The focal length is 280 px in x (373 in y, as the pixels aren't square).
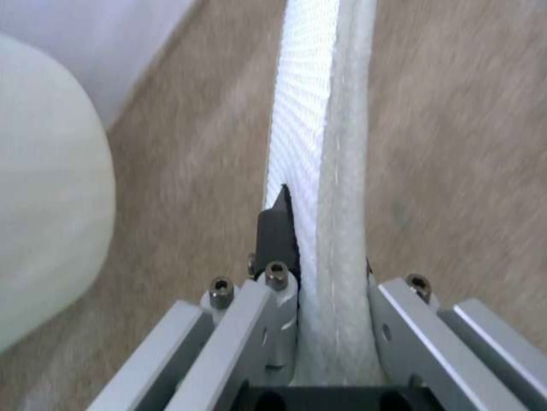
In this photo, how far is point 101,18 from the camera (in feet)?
1.24

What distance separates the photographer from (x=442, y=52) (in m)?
0.35

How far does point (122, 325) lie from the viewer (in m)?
0.35

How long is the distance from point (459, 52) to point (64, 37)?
50.2 centimetres

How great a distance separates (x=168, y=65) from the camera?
464 millimetres

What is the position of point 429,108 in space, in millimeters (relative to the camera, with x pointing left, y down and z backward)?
(-186, -86, -333)

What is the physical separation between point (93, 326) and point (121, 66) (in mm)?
281

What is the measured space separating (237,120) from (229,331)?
1.141 ft

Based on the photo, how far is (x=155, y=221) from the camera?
38.3 cm

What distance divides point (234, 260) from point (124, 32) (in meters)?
0.30

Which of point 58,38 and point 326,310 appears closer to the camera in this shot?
point 326,310

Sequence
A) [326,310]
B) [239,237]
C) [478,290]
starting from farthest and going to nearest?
[239,237], [478,290], [326,310]

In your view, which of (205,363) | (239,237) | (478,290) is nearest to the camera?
(205,363)

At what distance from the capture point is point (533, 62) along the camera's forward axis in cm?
31.8

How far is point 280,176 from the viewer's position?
0.476ft

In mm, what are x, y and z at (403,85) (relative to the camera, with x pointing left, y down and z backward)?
(-163, -112, -349)

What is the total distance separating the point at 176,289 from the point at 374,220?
24.5cm

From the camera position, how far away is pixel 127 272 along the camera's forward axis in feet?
1.22

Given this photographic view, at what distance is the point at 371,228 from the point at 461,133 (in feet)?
0.43

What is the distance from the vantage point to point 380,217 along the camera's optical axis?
0.31 meters

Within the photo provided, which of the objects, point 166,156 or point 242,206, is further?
point 166,156

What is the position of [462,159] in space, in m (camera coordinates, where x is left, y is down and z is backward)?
(-0.208, -0.037, -0.306)

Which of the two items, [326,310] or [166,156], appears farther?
[166,156]
